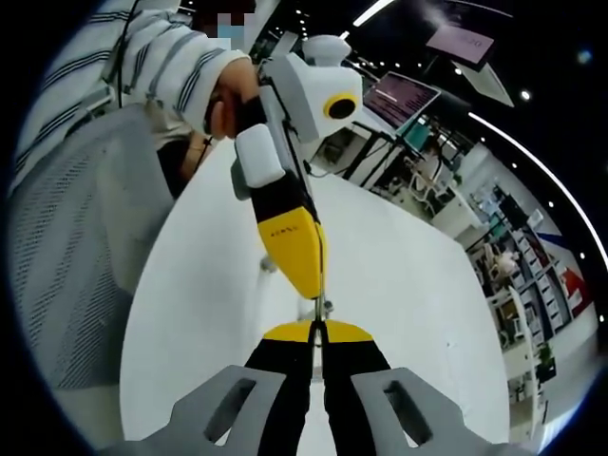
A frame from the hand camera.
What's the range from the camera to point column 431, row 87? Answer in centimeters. That's 45 cm.
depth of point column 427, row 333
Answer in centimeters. Point column 427, row 333 sits about 34 cm away.
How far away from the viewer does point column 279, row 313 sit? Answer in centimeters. Estimated at 24 cm.
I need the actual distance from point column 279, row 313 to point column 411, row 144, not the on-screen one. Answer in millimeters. 1870 mm
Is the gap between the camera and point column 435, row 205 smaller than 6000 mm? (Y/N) Y
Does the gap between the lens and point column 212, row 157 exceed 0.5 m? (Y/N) N
